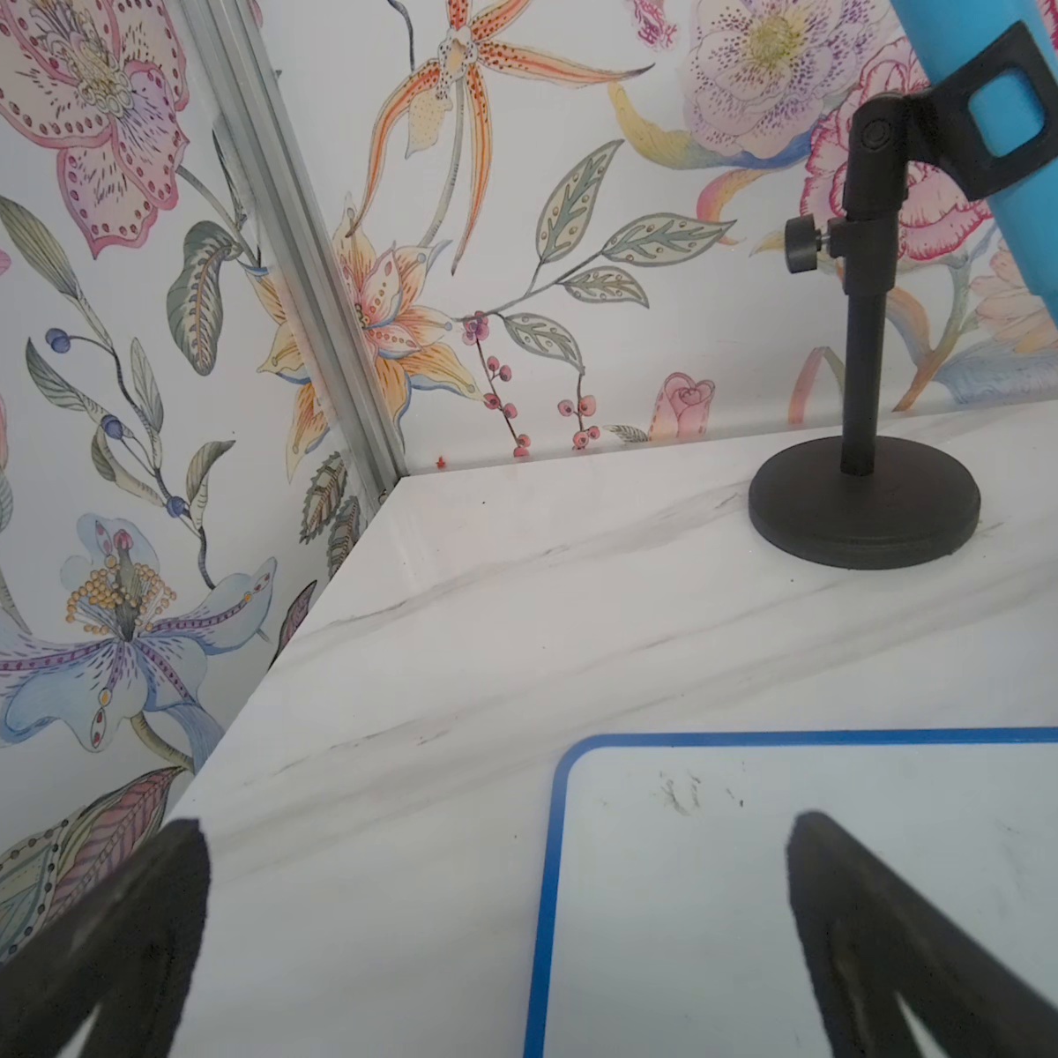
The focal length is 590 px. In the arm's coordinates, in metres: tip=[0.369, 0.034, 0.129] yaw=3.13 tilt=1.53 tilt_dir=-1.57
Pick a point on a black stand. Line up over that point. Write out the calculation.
Black stand: at (869, 501)
Spot straight below the gripper: below the image
Offset right in the image ≈ 0.180 m
Offset up in the image ≈ 0.221 m
Image right, in the arm's axes = (cos(yaw), sin(yaw)) = (cos(3.13), sin(3.13)) = (-1.000, 0.012)
Image up, in the arm's axes = (-sin(yaw), cos(yaw)) = (-0.012, -1.000)
Move = offset right × image right + offset up × image up = 0.180 × (-1.000, 0.012) + 0.221 × (-0.012, -1.000) = (-0.183, -0.219) m
Target = tip + move = (0.369, 0.034) + (-0.183, -0.219) = (0.186, -0.185) m
Distance to move = √((-0.183)² + (-0.219)²) = 0.285 m
Lined up before moving (within 0.02 m)? 0.285 ≥ 0.02, so no
